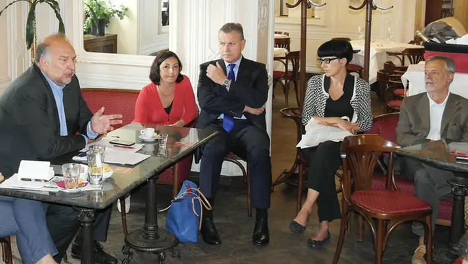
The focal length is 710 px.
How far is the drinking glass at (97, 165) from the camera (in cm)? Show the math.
Edges: (96, 144), (93, 186)
Actual size ≈ 20.7 cm
Size in the image = sqrt((96 - 93)^2 + (186 - 144)^2) = 42 px
Depth = focal length * actual size / size in the image = 710 * 20.7 / 42 = 349.9 cm
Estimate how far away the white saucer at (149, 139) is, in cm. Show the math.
Edges: (139, 138), (157, 139)
Actual size ≈ 11.4 cm
Size in the image = sqrt((157 - 139)^2 + (139 - 138)^2) = 18 px
Depth = focal length * actual size / size in the image = 710 * 11.4 / 18 = 449.7 cm
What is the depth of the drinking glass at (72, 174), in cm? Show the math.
Edges: (71, 163), (71, 189)
Actual size ≈ 12.5 cm
Size in the image = 189 - 163 = 26 px
Depth = focal length * actual size / size in the image = 710 * 12.5 / 26 = 341.3 cm
